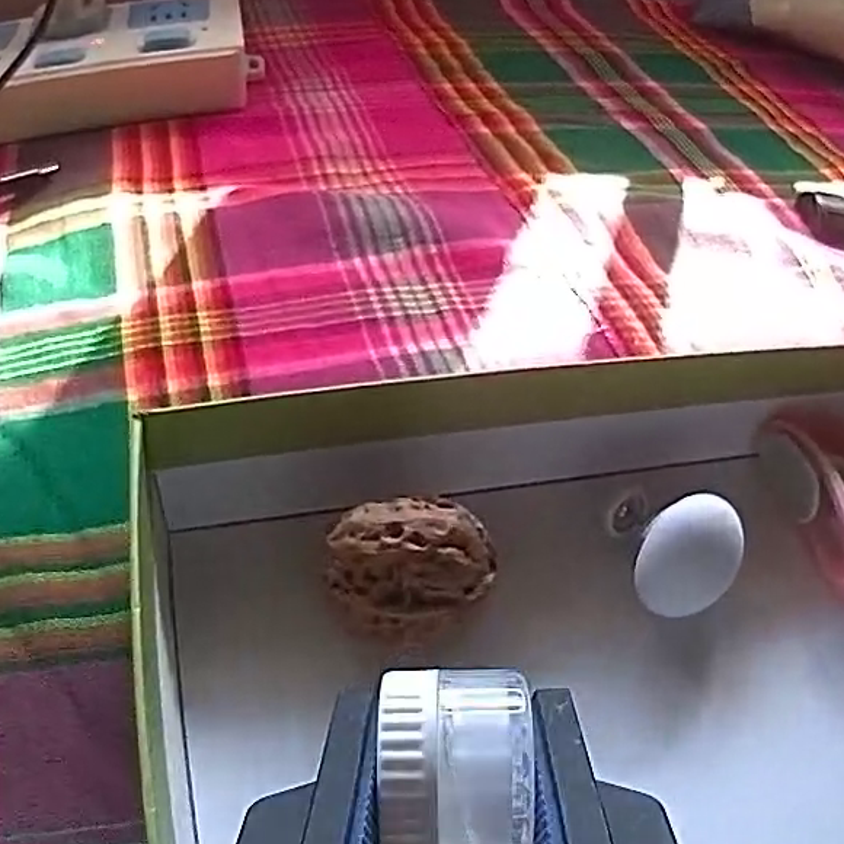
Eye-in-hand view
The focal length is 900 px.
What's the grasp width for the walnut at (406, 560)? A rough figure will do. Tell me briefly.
Best guess: 3 cm.
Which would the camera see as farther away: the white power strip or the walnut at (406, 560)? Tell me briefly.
That would be the white power strip.
